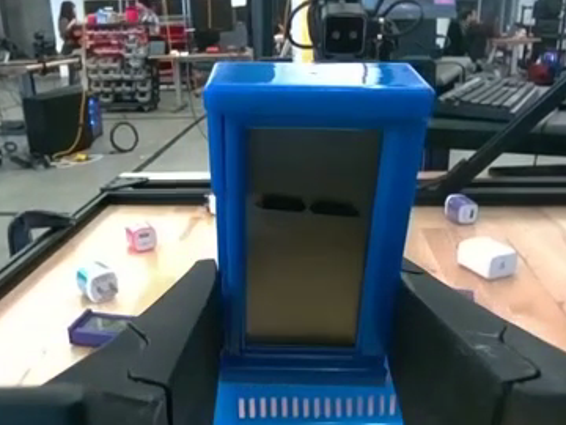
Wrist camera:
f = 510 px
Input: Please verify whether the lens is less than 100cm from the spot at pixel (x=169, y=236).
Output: yes
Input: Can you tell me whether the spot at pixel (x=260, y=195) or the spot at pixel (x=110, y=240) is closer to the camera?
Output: spot at pixel (x=260, y=195)
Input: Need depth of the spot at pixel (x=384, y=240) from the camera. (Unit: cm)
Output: 9.4
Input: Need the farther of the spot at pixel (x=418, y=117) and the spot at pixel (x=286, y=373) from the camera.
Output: spot at pixel (x=286, y=373)
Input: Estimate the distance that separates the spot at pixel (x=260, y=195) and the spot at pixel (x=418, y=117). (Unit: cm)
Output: 3.0
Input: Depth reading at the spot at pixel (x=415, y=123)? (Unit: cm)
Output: 8.4
